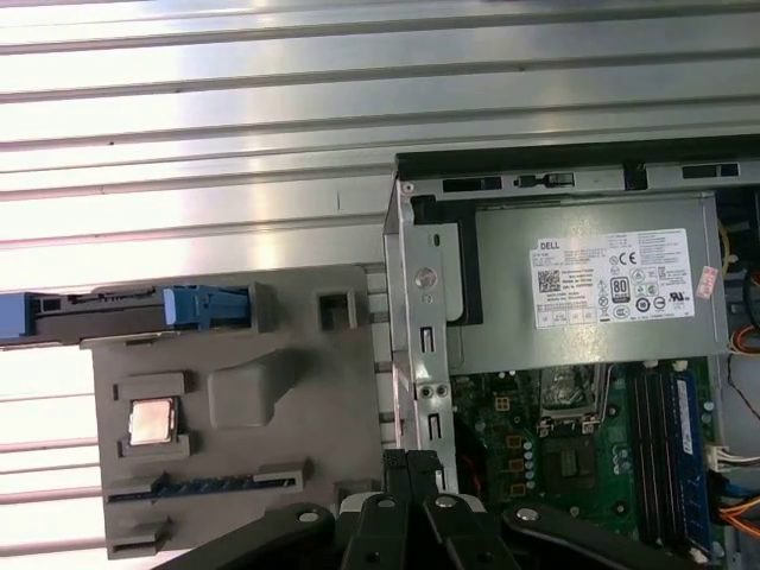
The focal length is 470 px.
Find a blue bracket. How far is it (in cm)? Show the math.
Location: (202, 308)
Opposite edges: (206, 286), (206, 329)
Span in pixels = 329 − 286 = 43 px
Actual span ≈ 2.3 cm
Distance = focal length × actual span / span in pixels = 470 × 2.3 / 43 = 25.1 cm
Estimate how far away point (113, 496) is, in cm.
34.1
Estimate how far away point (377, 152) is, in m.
0.385
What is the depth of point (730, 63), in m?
0.395
